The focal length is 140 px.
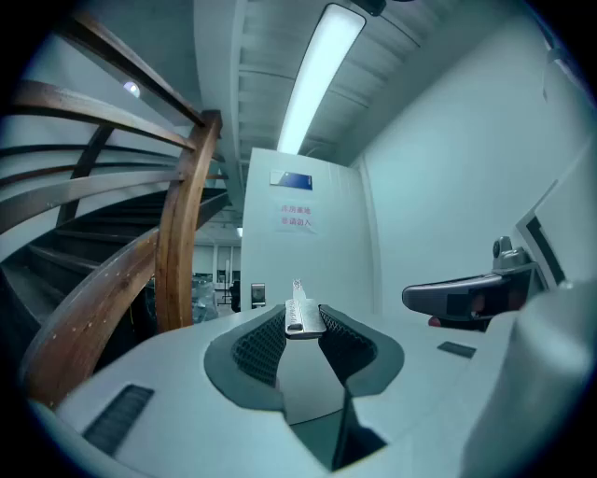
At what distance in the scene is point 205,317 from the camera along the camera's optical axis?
3.290 feet

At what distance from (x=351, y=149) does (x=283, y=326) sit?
4.875 feet

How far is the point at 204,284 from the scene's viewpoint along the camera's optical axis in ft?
3.731

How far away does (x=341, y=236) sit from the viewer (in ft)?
2.978

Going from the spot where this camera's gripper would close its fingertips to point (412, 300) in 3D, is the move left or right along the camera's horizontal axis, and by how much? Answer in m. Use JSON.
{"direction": "right", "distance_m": 0.110}

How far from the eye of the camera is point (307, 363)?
0.592 m

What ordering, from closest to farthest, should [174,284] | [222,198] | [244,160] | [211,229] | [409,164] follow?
[174,284] < [409,164] < [244,160] < [222,198] < [211,229]

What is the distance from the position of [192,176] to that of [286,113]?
73.9 centimetres

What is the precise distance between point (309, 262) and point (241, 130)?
1459 millimetres

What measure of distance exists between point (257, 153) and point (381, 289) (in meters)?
1.231

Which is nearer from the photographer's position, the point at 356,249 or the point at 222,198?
the point at 356,249

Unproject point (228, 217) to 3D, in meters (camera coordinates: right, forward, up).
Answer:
(-1.749, 3.183, 0.506)

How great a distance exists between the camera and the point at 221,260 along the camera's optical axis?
12.323 feet

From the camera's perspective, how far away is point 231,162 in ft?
4.470

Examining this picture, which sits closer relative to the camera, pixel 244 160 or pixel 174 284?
pixel 174 284

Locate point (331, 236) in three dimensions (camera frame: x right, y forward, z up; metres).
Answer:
(0.199, 0.883, 0.008)

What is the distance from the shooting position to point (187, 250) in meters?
0.623

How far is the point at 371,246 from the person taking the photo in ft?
3.149

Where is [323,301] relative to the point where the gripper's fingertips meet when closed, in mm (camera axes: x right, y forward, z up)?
(128, 677, -321)

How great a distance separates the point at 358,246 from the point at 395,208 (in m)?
0.353

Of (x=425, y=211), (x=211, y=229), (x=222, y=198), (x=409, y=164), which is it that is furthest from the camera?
(x=211, y=229)

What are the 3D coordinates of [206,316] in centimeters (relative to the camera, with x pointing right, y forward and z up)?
(-83.2, 102.3, -70.4)

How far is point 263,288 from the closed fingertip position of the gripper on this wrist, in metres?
0.654

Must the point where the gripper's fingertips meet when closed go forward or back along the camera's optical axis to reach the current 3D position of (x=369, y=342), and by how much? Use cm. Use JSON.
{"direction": "back", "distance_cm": 6.0}

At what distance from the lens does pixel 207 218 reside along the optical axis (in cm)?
125.6

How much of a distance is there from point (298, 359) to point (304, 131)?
58.83 inches

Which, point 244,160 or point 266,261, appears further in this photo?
point 244,160
